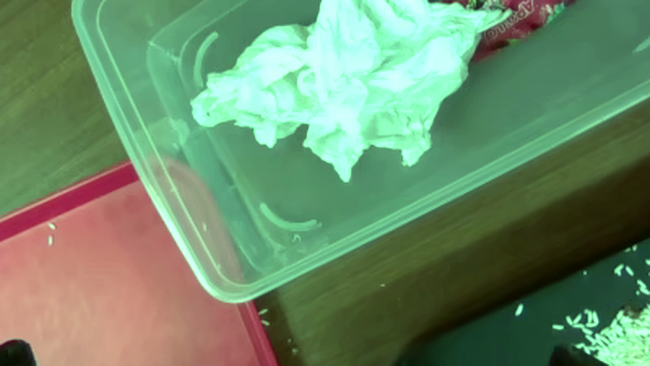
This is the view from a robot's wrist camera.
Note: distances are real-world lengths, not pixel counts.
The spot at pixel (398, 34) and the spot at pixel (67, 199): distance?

About 25.1 cm

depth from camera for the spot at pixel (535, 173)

About 33.2 cm

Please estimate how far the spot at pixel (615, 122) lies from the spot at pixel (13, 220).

About 40.4 cm

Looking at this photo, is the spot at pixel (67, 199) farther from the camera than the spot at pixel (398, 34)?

Yep

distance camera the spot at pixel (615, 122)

About 32.6 cm

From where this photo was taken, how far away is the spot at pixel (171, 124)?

About 32.3 cm

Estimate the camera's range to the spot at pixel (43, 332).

About 37.2 cm

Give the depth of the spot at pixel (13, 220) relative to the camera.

About 36.5 cm

